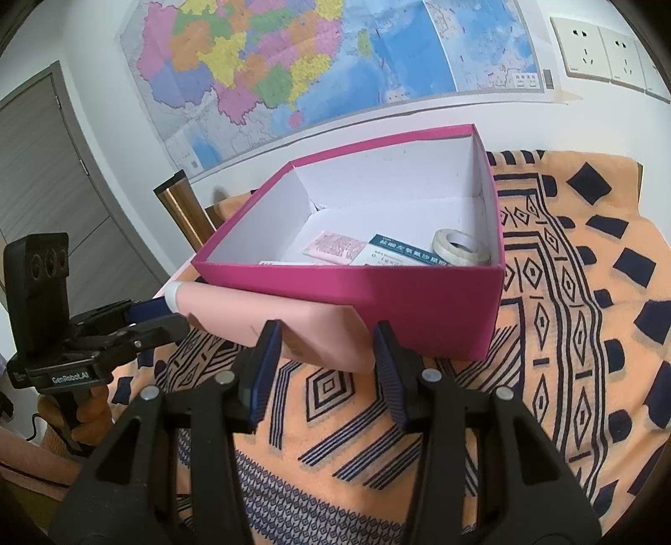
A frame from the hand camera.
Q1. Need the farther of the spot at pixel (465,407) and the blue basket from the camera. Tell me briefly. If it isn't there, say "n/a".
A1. n/a

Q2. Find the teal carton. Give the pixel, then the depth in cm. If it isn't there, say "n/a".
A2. (389,254), 22 centimetres

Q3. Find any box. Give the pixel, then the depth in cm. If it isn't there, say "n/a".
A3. (420,302), 15 centimetres

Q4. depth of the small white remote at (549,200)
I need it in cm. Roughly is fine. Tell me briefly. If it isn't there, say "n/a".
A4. n/a

